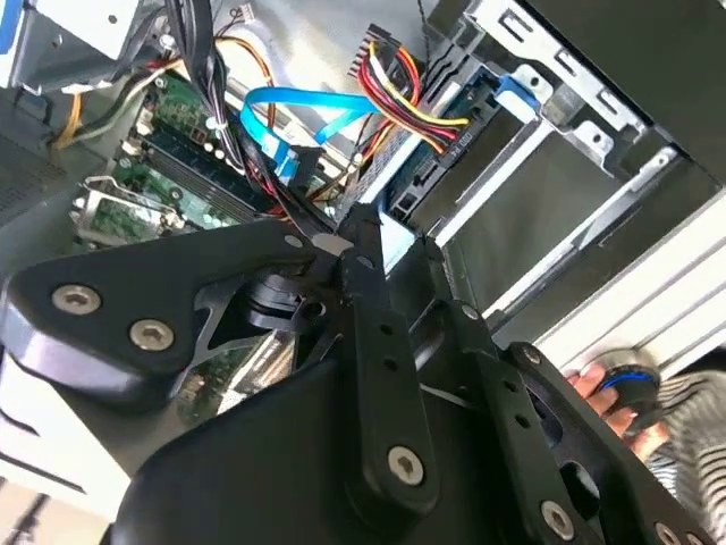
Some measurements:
### Pick the nearer of the point at (394, 97) and the point at (48, 527).
From the camera's viewpoint, the closer of the point at (394, 97) and the point at (48, 527) is the point at (394, 97).

### Would the point at (154, 102) be more than 20 inches from the camera in this shot? Reply YES or NO.
NO

### How far back from the lens is the point at (59, 40) (inches)?
Measured from the camera, the point at (59, 40) is 7.8 inches away.

